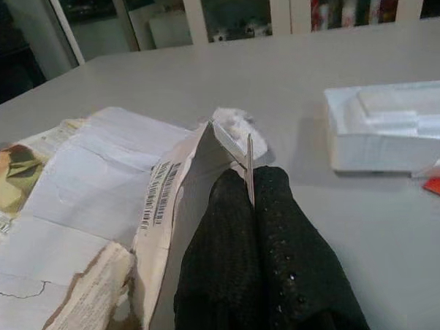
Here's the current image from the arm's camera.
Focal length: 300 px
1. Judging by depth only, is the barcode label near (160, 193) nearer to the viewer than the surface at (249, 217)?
No.
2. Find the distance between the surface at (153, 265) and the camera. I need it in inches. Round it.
3 in.
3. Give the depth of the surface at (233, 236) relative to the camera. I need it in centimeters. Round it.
6 cm.
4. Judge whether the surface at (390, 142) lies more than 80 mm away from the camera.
Yes.
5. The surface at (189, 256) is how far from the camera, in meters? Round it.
0.06 m.
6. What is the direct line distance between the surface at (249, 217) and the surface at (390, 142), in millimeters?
160 mm.
